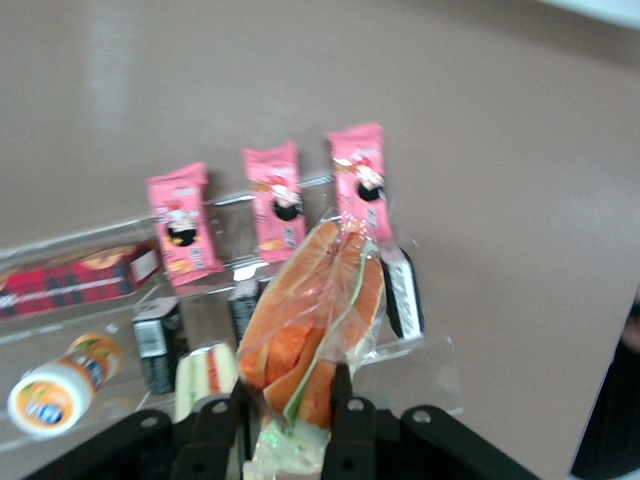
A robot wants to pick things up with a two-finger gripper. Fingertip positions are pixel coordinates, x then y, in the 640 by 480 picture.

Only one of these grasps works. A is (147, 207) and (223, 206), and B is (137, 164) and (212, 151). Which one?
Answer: A

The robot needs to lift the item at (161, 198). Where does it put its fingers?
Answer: [[152, 232], [226, 217]]

